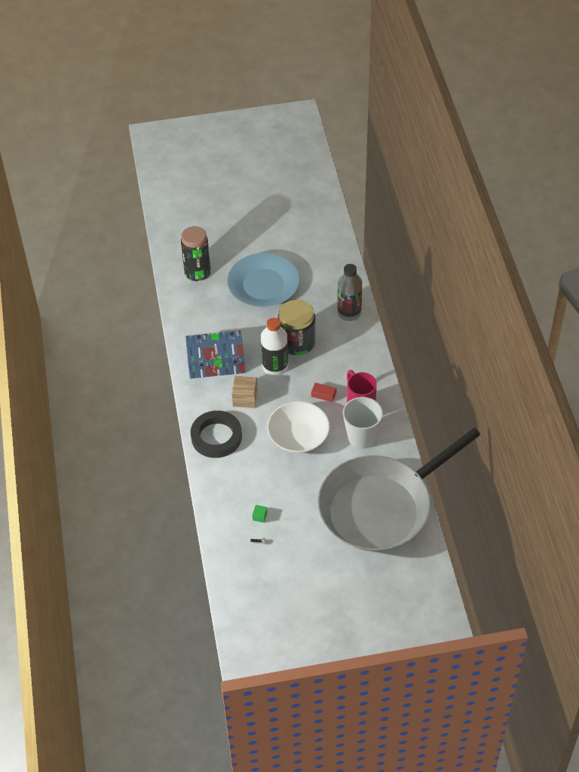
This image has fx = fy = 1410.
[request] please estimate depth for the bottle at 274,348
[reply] 10.5 ft
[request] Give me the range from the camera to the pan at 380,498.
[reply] 10.1 ft
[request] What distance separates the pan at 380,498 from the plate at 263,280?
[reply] 2.3 ft
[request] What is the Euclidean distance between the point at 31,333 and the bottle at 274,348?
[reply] 3.2 ft
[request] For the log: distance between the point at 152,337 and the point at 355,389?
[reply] 4.1 ft
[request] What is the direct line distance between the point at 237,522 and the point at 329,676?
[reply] 2.2 ft
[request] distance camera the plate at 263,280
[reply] 11.4 ft
